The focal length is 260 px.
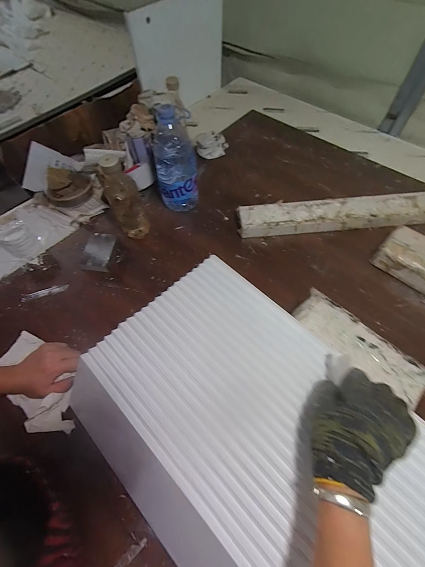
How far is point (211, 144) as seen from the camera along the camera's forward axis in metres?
0.90

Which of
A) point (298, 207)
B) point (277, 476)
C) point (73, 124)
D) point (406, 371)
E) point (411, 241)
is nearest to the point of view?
point (277, 476)

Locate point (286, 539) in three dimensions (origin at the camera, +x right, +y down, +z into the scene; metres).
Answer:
(0.087, 0.302, 0.306)

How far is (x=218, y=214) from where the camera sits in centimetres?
76.1

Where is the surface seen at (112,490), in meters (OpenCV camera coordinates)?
(-0.168, 0.346, 0.434)

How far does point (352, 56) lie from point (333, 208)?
3.269ft

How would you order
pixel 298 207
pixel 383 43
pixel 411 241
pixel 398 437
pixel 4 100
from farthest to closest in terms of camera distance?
pixel 4 100 > pixel 383 43 > pixel 298 207 > pixel 411 241 > pixel 398 437

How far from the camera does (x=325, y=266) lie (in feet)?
2.12

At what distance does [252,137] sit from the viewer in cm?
97.3

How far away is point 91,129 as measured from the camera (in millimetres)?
1012

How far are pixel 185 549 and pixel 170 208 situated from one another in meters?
0.74

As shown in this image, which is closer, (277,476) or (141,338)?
(277,476)

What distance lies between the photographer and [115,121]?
101.6 centimetres

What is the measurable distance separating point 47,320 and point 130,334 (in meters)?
0.31

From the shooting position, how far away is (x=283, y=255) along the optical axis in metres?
0.67

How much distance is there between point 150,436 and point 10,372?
31.2 cm

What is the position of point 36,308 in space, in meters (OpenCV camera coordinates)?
(-0.436, 0.061, 0.643)

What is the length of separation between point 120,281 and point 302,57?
138.1 cm

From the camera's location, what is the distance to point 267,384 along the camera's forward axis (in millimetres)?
406

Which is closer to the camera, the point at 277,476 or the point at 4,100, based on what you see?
the point at 277,476

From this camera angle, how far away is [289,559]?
298 mm

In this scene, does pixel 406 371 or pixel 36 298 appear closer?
pixel 406 371

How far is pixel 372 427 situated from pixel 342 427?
0.03 metres
